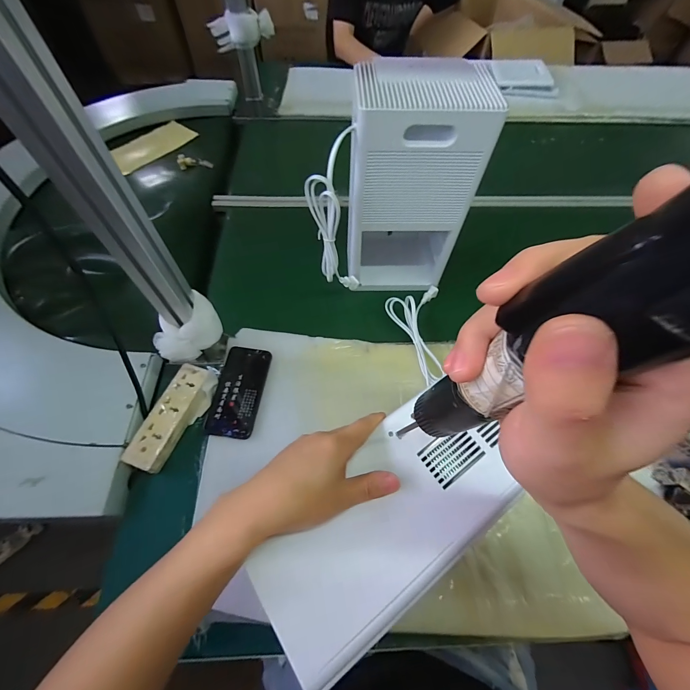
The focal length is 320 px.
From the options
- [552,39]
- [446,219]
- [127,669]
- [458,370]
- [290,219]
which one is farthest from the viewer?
[552,39]

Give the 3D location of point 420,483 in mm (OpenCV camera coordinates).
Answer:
(73, 133, 309)

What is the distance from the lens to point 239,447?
0.503m

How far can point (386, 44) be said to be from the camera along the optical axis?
4.499 ft

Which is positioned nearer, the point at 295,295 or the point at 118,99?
the point at 295,295

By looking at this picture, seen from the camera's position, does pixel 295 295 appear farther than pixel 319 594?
Yes

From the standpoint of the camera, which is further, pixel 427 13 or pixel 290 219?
pixel 427 13

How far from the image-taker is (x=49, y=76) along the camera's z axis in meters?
0.233

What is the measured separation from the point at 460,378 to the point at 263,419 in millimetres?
439

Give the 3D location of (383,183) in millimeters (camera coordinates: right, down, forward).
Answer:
(59, -246, 488)

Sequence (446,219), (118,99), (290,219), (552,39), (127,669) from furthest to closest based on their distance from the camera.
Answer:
(552,39)
(118,99)
(290,219)
(446,219)
(127,669)

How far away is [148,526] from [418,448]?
428mm

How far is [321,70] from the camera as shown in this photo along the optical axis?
1142 millimetres

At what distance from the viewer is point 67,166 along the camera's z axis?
272mm

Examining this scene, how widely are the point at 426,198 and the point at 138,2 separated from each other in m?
2.119

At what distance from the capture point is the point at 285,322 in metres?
0.821

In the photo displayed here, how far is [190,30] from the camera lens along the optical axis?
5.440 ft

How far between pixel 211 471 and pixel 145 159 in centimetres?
95.0

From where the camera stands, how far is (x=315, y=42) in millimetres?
1755

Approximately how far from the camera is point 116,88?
1809 mm

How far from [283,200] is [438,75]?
0.463 metres

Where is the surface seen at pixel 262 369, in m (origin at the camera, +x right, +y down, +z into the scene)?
(-0.144, 0.043, 0.560)

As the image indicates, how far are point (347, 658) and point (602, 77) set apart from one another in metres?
2.243
